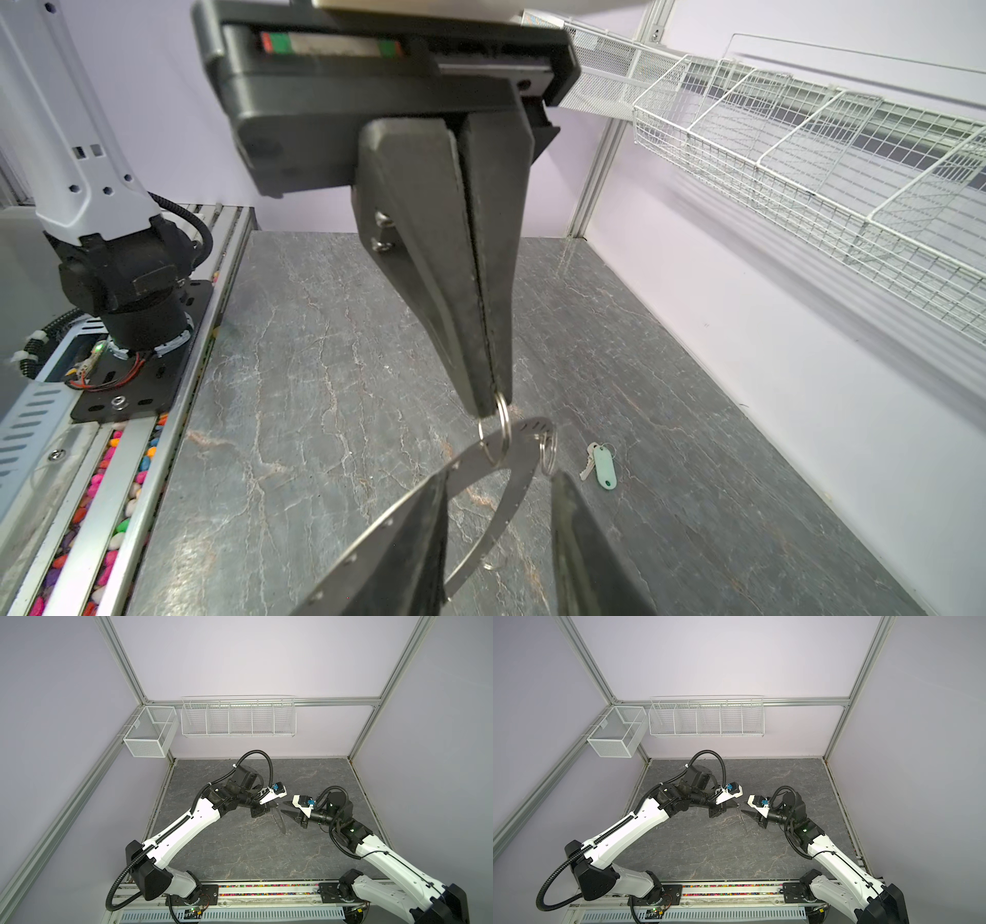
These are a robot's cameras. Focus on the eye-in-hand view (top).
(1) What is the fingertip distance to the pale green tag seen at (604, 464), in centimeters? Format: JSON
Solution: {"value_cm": 36.5}
